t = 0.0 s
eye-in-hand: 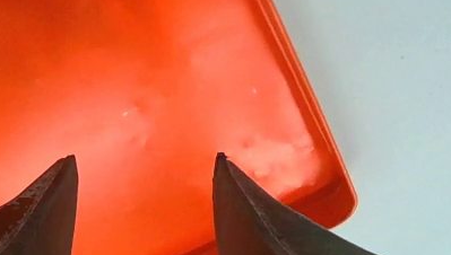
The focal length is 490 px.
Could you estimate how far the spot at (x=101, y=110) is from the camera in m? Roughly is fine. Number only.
0.18
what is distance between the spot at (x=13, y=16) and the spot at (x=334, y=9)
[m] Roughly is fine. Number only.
0.11
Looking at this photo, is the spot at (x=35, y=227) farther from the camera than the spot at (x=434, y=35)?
no
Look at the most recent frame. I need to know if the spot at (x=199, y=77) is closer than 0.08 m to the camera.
no
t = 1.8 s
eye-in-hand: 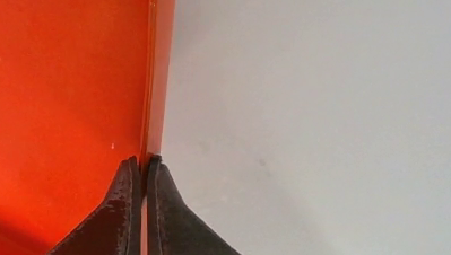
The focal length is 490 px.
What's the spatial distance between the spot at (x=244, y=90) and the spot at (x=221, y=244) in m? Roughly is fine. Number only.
0.15
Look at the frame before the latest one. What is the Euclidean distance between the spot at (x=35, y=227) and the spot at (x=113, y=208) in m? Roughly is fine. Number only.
0.13
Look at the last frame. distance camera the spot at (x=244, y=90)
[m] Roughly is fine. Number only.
0.23
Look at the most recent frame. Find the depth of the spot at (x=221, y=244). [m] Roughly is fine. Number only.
0.09
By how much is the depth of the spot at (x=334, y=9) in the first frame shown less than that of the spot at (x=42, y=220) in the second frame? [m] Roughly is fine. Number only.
0.07
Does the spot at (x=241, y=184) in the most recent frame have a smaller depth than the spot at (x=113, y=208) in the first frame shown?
no
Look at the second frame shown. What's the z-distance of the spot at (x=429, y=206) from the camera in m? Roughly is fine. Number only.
0.26
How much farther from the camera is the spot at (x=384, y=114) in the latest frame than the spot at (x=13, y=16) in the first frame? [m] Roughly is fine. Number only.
0.08
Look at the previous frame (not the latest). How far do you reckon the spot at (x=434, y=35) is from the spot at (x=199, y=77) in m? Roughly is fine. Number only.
0.09
